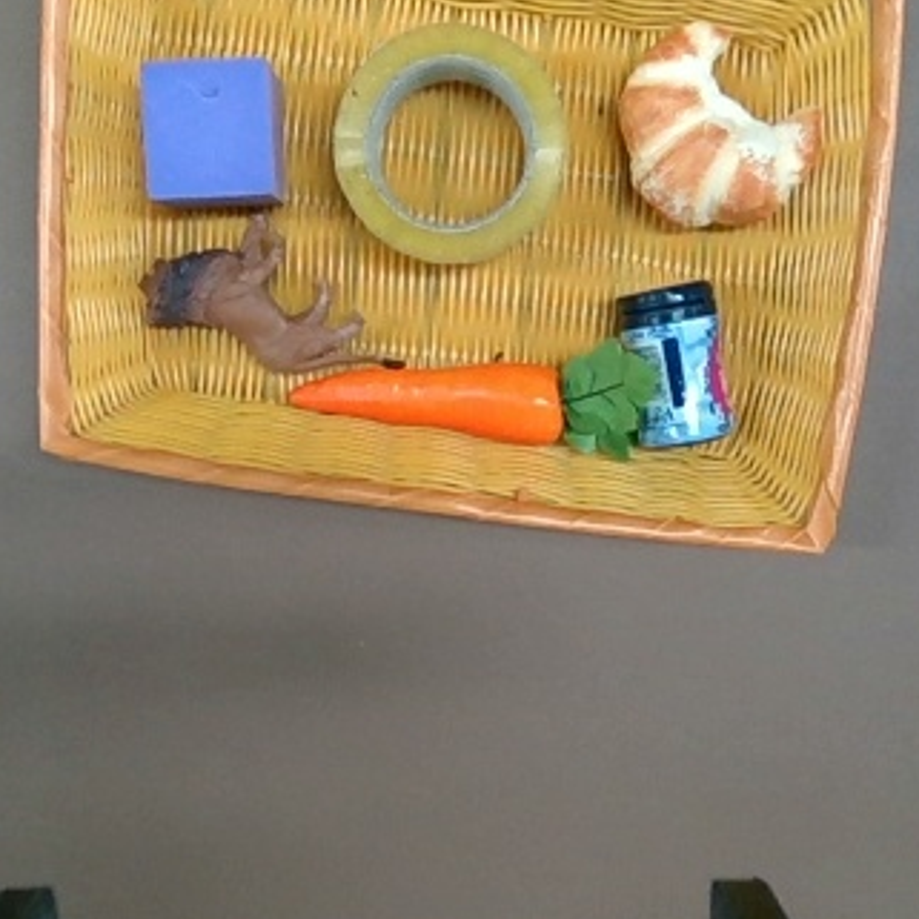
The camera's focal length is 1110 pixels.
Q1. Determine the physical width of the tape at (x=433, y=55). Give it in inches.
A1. about 4.4 in

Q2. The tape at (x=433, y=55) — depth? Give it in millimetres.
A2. about 526 mm

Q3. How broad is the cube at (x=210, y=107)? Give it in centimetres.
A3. about 6.4 cm

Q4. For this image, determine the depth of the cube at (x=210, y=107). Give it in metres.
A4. about 0.514 m

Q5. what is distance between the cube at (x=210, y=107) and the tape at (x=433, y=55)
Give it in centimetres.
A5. about 10.8 cm

